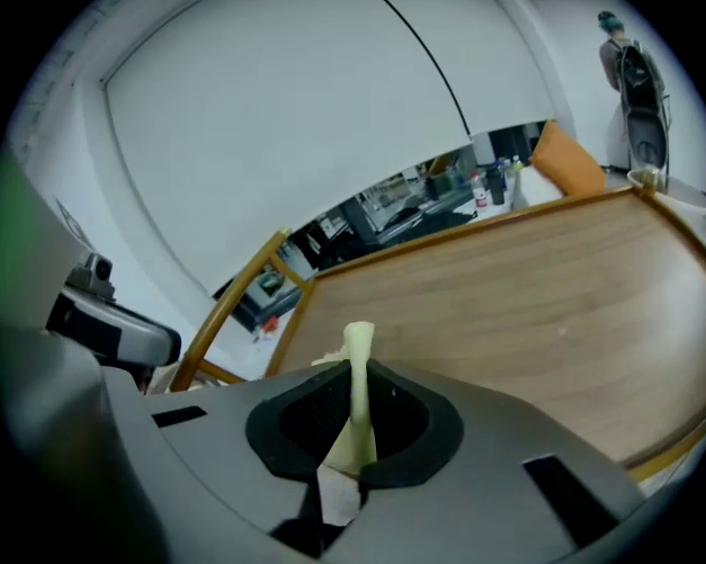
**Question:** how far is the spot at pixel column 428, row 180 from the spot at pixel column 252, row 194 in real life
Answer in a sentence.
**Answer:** The spot at pixel column 252, row 194 and the spot at pixel column 428, row 180 are 1.272 m apart.

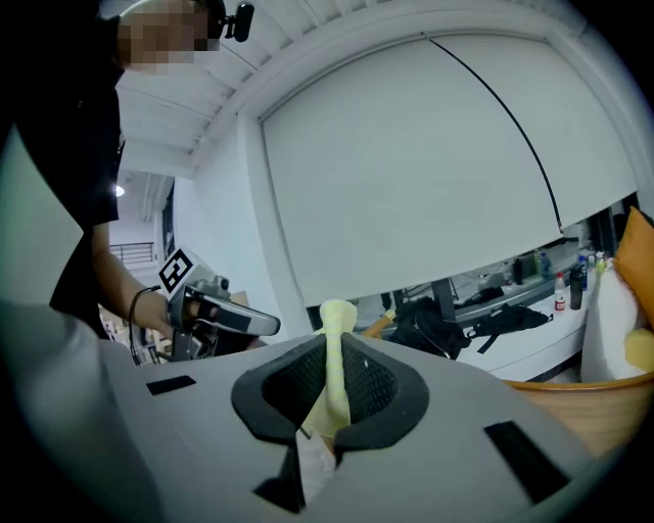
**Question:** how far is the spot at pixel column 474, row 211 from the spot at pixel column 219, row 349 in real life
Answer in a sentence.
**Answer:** The spot at pixel column 219, row 349 and the spot at pixel column 474, row 211 are 1.010 m apart.

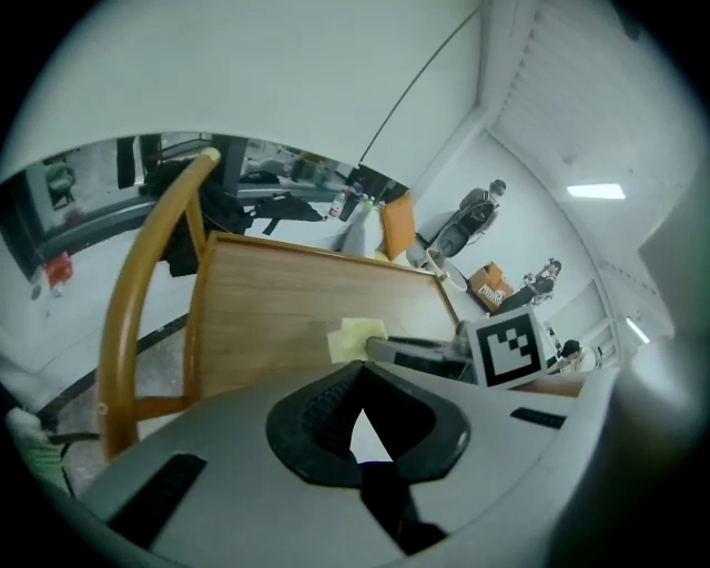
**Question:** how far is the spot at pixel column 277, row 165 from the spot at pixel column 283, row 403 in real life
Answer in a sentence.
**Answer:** The spot at pixel column 283, row 403 and the spot at pixel column 277, row 165 are 1.597 m apart.

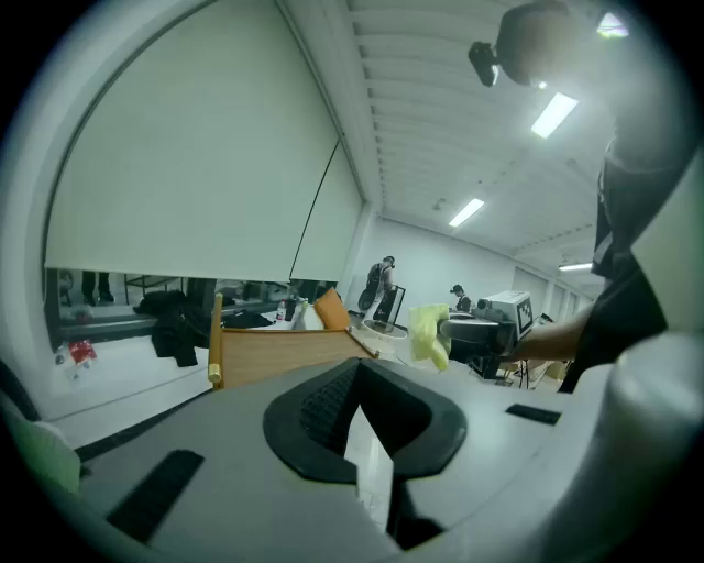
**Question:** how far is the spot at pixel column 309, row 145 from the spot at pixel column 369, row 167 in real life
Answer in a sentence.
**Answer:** The spot at pixel column 369, row 167 and the spot at pixel column 309, row 145 are 1.331 m apart.

